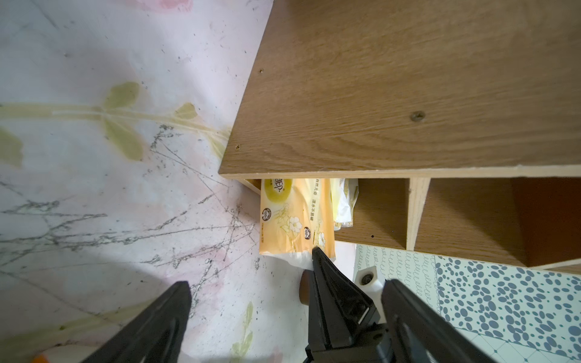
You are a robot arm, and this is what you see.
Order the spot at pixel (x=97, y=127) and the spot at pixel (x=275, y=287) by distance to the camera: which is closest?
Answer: spot at pixel (x=97, y=127)
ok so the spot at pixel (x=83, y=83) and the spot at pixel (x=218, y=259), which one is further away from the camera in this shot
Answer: spot at pixel (x=218, y=259)
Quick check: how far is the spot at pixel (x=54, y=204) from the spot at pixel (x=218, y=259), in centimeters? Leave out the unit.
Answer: 12.6
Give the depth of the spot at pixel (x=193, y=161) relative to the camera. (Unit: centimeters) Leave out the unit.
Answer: 17.8
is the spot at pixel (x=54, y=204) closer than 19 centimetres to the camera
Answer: Yes
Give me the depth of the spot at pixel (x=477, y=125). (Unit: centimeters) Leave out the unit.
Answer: 11.2
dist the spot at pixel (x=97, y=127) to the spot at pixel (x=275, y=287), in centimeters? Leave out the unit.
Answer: 26.1
